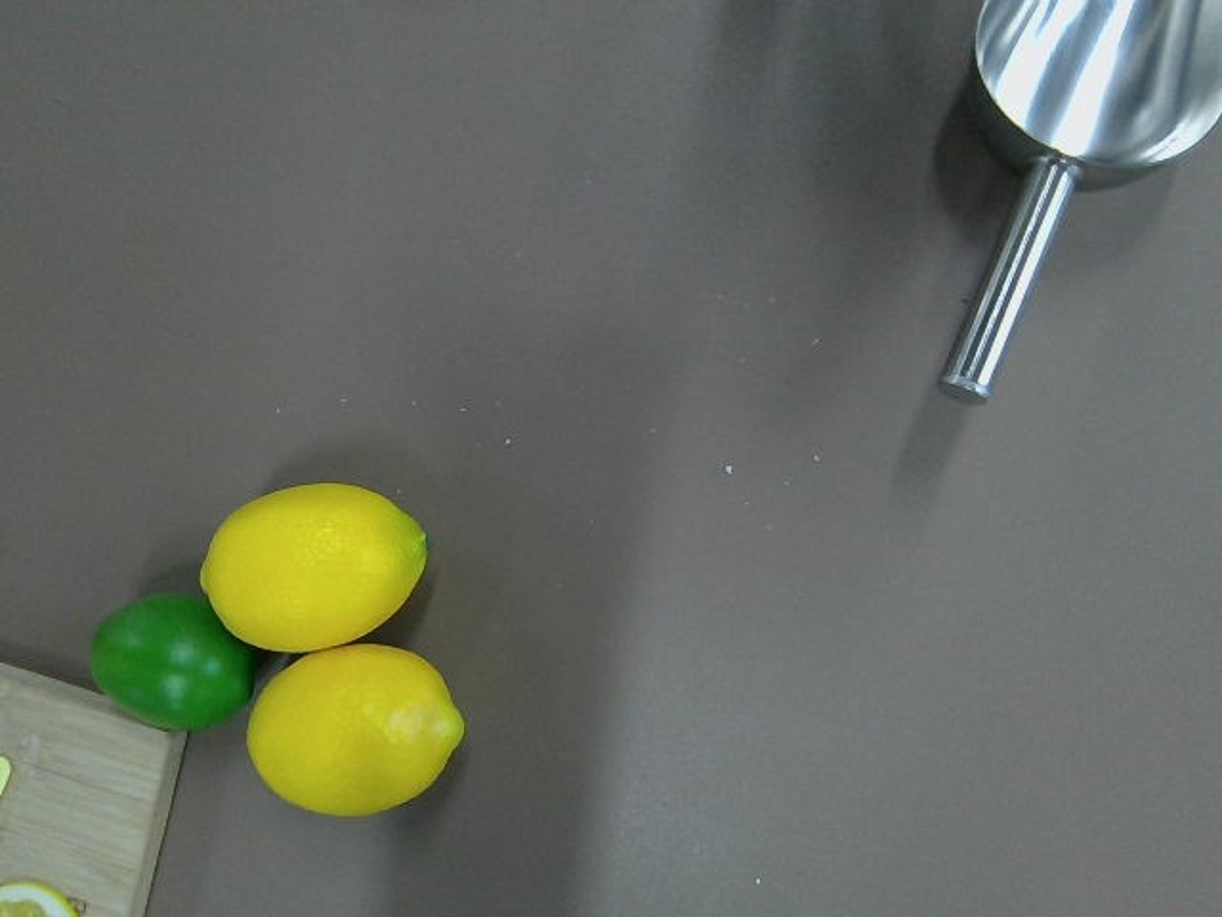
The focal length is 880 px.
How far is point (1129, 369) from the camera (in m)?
0.362
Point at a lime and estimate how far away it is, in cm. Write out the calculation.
Location: (172, 660)
Endpoints: (120, 610), (222, 721)
Span in the image = √((222 − 120)² + (721 − 610)²) = 151 px
Physical span ≈ 6.2 cm
Distance from the camera = focal length × physical span / span in the image = 880 × 6.2 / 151 = 36.1 cm
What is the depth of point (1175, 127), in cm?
32.7
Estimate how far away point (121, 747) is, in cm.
39.2
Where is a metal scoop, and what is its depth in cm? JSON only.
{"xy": [1096, 77], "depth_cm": 33.9}
